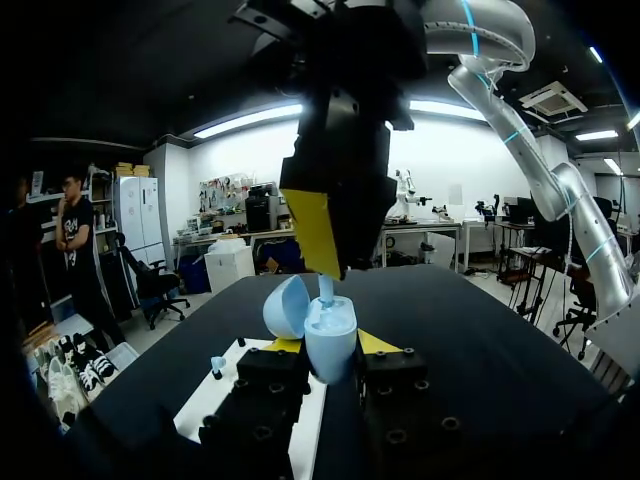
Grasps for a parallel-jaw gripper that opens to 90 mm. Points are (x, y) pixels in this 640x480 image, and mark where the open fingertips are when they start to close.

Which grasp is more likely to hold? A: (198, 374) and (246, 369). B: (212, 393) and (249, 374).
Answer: A

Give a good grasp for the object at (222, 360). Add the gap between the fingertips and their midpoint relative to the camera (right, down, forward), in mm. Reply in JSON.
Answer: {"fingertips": [[202, 374], [241, 371]], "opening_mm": 56, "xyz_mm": [-144, 155, 208]}

